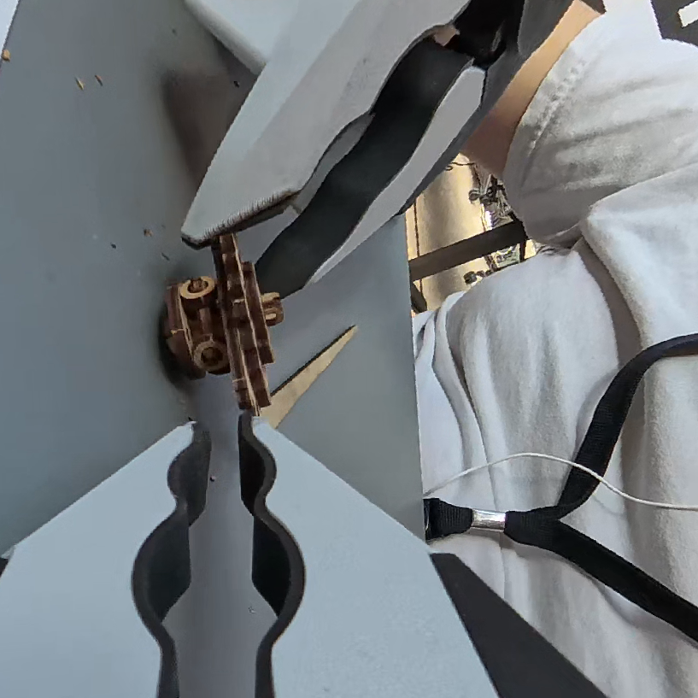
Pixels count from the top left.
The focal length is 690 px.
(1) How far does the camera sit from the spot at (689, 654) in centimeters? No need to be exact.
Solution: 30 cm.
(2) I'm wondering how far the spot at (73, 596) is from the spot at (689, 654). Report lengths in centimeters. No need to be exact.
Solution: 30 cm.
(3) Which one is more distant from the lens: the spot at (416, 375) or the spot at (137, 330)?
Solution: The spot at (416, 375).
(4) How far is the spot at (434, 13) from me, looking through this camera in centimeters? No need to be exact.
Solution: 18 cm.
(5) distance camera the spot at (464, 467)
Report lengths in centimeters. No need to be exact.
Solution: 35 cm.
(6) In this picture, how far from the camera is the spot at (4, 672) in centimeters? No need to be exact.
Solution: 7 cm.
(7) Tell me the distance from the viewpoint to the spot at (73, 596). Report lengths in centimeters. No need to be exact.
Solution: 8 cm.
